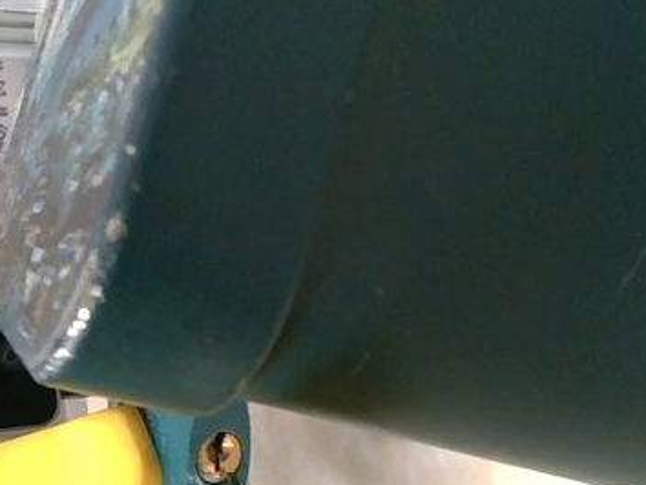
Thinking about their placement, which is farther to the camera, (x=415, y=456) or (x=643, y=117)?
(x=415, y=456)

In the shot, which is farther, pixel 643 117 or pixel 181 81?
pixel 643 117

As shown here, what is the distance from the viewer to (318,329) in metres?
0.062

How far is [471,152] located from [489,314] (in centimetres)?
1.5

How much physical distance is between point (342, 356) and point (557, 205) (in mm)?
27

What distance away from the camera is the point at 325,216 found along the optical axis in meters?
0.059

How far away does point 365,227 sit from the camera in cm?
6.2

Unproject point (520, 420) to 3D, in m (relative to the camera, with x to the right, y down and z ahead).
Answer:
(0.021, 0.019, 0.076)

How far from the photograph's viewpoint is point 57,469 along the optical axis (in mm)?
116

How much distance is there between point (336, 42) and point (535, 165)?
0.025m

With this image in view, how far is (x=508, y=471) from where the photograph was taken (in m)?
0.176

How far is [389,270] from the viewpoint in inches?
2.50

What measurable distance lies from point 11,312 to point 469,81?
1.90 inches

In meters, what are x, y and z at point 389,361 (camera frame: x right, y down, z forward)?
(0.006, 0.011, 0.066)

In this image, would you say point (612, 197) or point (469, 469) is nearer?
point (612, 197)

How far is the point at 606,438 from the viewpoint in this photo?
8.1 centimetres

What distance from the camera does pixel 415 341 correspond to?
0.218ft
